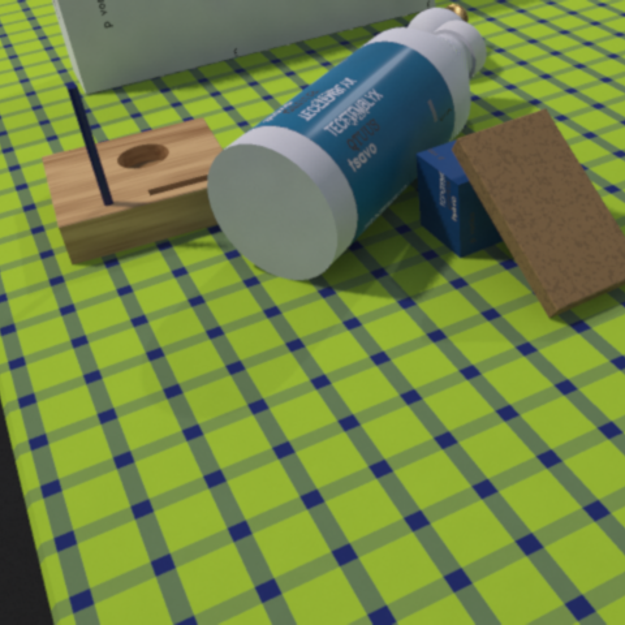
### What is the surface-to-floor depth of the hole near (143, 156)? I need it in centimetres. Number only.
0.9

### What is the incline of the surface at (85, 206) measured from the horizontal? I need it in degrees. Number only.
0

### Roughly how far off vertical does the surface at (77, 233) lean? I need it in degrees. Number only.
0

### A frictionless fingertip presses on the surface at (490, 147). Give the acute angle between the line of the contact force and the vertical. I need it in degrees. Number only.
34

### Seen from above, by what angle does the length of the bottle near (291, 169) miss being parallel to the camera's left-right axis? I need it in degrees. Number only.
57

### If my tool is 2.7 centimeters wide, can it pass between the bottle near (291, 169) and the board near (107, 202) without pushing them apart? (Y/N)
N.

